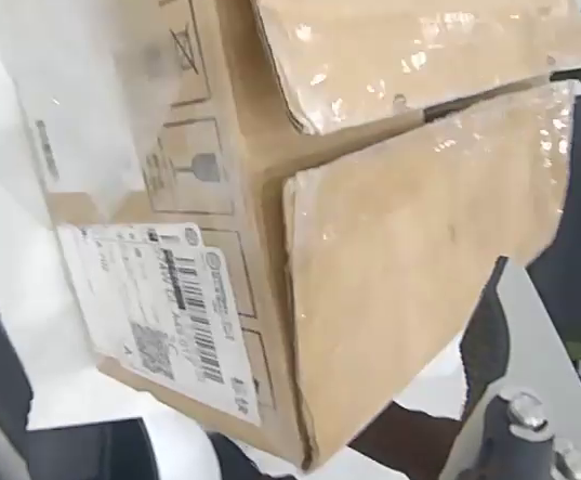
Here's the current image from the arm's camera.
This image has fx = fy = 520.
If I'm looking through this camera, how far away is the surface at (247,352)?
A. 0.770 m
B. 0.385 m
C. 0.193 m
C
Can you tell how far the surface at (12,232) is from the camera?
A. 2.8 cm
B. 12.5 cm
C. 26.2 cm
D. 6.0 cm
C
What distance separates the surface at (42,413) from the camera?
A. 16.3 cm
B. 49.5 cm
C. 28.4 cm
C
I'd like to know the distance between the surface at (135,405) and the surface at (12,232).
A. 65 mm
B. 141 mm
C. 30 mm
B
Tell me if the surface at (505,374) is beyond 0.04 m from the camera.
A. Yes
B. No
A
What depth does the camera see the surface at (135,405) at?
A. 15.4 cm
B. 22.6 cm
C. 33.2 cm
C
